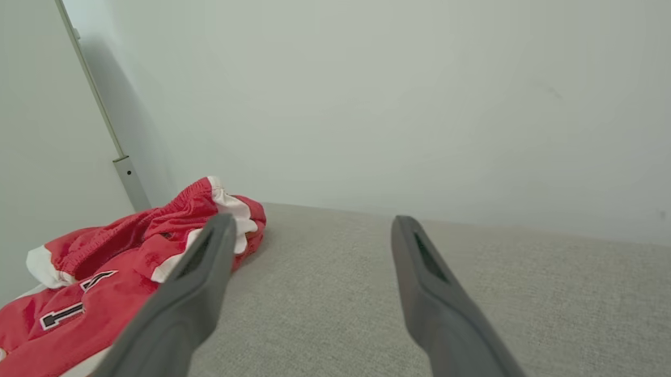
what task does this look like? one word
Folding
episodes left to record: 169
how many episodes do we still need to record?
There are 169 episodes left to record.
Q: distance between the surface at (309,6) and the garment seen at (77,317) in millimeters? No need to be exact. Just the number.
472
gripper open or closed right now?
It's open, with a clear gap between the two fingers.
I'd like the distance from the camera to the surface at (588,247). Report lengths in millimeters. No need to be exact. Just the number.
317
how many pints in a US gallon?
8 pints
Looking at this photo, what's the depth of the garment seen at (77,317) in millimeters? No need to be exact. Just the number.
275
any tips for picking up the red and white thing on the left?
It's soft fabric, so pinch a raised fold and lift slowly so it doesn't slip out.
